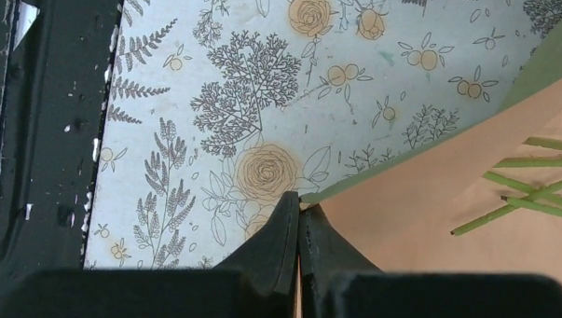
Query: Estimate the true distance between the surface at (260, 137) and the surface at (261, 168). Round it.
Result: 0.02 m
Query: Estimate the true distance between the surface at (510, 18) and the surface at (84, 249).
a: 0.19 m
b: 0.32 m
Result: b
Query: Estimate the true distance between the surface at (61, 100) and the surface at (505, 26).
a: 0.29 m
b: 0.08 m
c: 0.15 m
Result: a
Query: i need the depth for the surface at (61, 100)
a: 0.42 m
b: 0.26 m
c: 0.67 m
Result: b
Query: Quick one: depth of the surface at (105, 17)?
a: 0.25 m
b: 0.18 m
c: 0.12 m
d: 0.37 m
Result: a
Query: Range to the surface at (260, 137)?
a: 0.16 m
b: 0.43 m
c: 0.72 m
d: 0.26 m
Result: d
